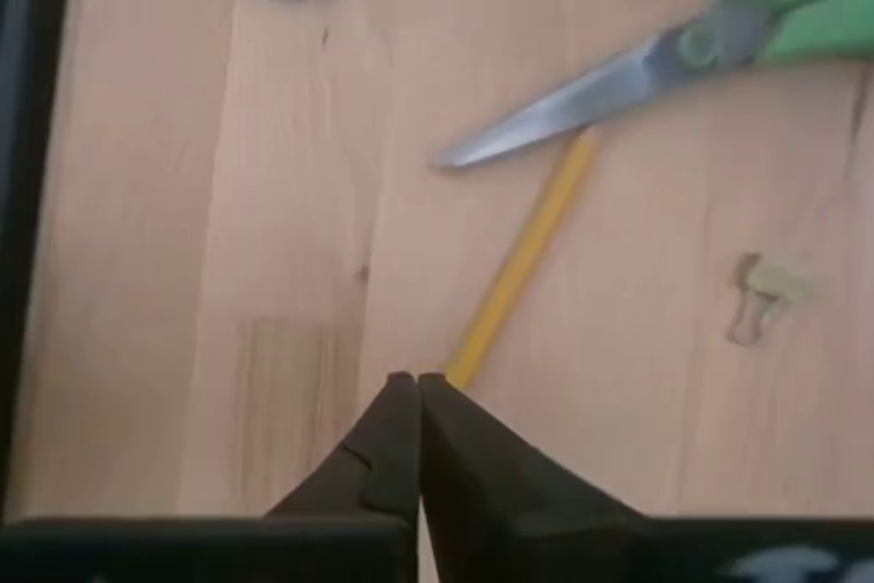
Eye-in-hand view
In this wrist-cam shot, is the small binder clip near (763, 297) right of the fingers?
=> yes
how far left right up down to get on the yellow pencil near (526, 261)
Give it in millimeters. Tell me briefly.
=> The move is 32 millimeters right and 14 millimeters up.
Check the wrist cam and decide if the hand goes up or down to aim at the green-handled scissors near (632, 78). Tell me briefly.
=> Shift up, then it points at the green-handled scissors near (632, 78).
Which way should the end effector shift to line up with the green-handled scissors near (632, 78), left or right? Tell me briefly.
=> I'm going with right.
